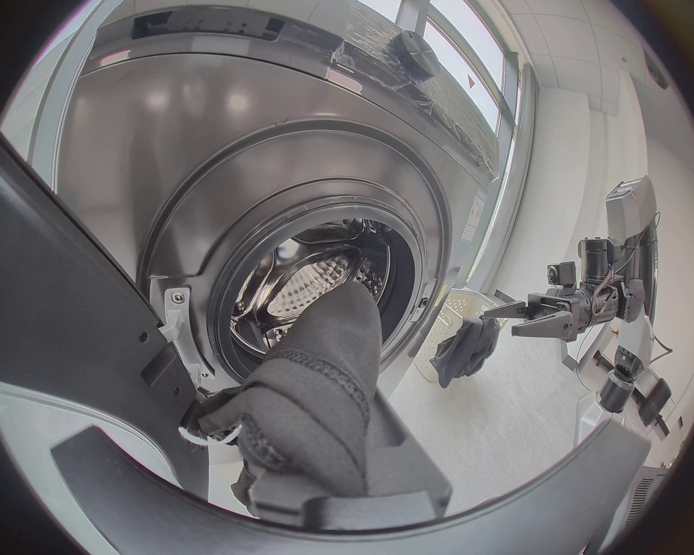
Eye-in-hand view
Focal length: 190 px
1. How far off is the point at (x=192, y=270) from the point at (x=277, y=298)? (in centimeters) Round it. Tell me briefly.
My estimate is 40 cm.
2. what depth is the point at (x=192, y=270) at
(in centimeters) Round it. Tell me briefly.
Roughly 13 cm from the viewpoint.
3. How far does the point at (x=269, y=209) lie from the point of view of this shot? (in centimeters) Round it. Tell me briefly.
That's 14 cm.
